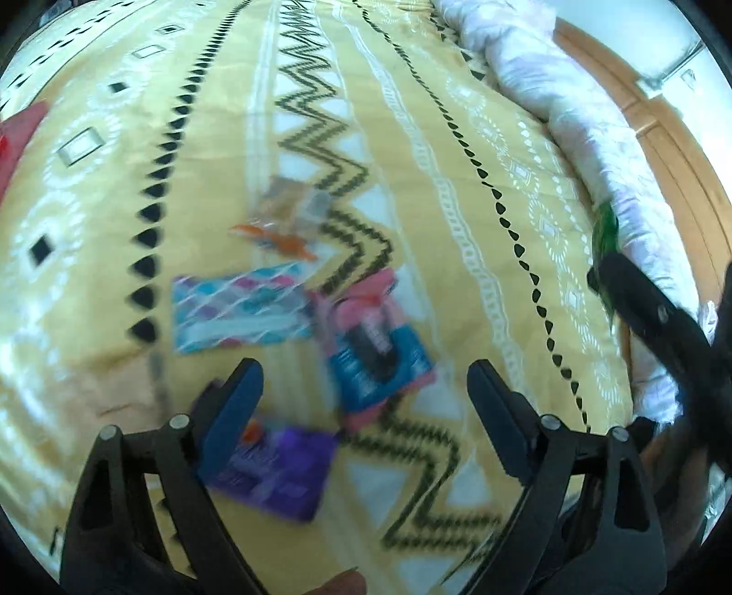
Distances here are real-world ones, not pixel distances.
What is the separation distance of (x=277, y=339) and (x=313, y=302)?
0.030 metres

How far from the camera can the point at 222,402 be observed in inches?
3.05

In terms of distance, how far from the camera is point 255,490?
10.0 cm

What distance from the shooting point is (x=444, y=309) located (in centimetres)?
19.8

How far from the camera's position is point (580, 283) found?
0.305m

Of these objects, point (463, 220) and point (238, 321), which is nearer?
point (238, 321)

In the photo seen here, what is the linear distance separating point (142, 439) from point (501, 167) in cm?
43.9

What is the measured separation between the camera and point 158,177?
14.6 centimetres

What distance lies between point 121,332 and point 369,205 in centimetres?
19.0

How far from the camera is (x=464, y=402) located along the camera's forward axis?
0.561 ft

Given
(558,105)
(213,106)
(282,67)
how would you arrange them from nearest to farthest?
(213,106), (282,67), (558,105)

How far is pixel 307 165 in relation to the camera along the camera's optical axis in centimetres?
20.3

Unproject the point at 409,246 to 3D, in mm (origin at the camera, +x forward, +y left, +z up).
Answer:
(209, -36, 35)

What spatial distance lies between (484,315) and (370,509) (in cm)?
16.5

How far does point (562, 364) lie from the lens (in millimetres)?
232

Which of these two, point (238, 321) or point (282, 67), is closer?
point (238, 321)

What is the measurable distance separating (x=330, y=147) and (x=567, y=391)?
1.062 feet

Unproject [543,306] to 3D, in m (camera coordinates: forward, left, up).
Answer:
(0.258, -0.195, -0.014)

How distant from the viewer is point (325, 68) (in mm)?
282

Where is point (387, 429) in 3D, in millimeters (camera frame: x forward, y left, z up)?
(145, -15, -76)

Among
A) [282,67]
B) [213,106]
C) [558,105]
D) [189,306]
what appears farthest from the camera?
[558,105]

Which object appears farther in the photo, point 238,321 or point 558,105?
point 558,105

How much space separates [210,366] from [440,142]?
0.331 metres
